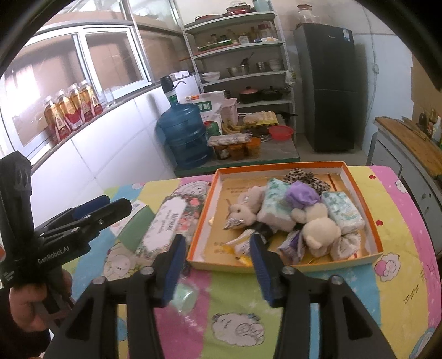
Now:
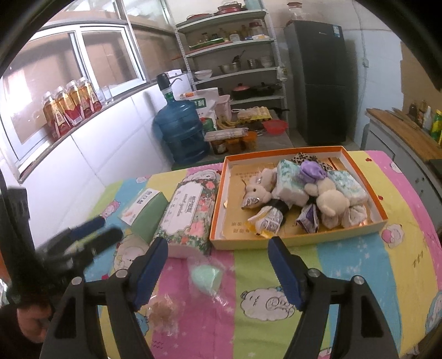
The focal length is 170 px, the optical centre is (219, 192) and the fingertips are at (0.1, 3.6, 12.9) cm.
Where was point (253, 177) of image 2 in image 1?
[242, 194]
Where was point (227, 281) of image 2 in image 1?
[201, 301]
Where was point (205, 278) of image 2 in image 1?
[180, 297]
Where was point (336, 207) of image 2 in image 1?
[322, 239]
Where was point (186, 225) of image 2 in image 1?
[164, 243]
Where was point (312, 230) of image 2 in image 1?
[295, 258]
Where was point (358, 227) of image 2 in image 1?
[347, 261]
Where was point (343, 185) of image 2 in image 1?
[337, 210]
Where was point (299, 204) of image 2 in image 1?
[285, 229]
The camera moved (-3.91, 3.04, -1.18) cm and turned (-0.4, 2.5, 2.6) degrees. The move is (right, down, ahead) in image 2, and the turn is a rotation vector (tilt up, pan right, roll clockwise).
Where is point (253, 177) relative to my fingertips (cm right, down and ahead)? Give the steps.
In image 1: (242, 194)
Lens distortion: too large to triangulate
Depth ≈ 32.9 cm
Right of the camera ≈ 6.8 cm
Down from the camera ≈ -3.1 cm
From the fingertips = (right, down, depth) − fingertips = (6.8, -3.1, 32.9) − (0.1, 3.6, 12.9) = (6.7, -6.7, 20.0) cm
Would closing now pinch that exact spot? no
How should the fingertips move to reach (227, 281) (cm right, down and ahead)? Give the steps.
In image 1: (201, 301)
Lens distortion: too large to triangulate
Depth ≈ 22.3 cm
Right of the camera ≈ 1.2 cm
Down from the camera ≈ 12.8 cm
From the fingertips = (right, down, depth) − fingertips = (1.2, 12.8, 22.3) − (0.1, 3.6, 12.9) = (1.1, 9.2, 9.4) cm
Would closing now pinch that exact spot? no
